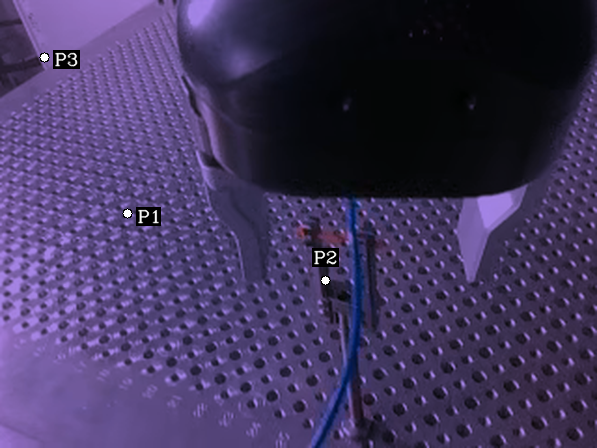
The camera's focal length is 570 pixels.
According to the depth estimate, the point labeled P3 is 199.1 cm from the camera.
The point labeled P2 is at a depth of 25.9 cm.
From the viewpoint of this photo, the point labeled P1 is 53.5 cm away.
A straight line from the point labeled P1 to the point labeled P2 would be 32.6 cm long.
